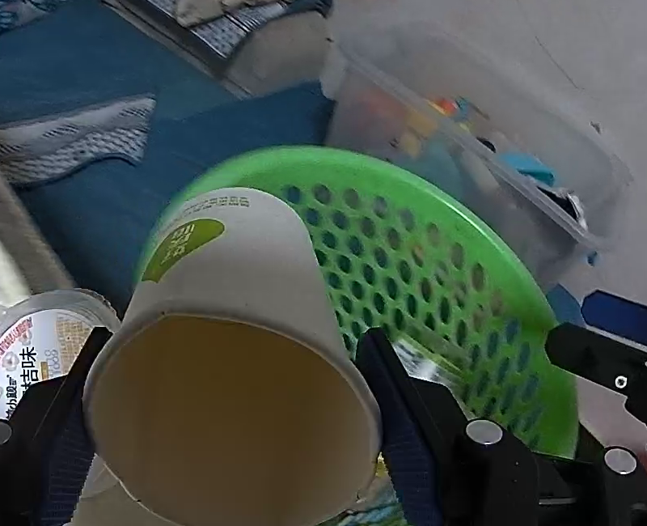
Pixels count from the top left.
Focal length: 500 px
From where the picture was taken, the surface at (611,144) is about 723 mm away.
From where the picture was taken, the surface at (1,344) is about 123 mm away.
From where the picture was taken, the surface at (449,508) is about 70 mm away.
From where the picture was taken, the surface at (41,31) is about 861 mm away.
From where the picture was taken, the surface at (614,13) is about 617 mm away.
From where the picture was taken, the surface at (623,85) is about 664 mm away.
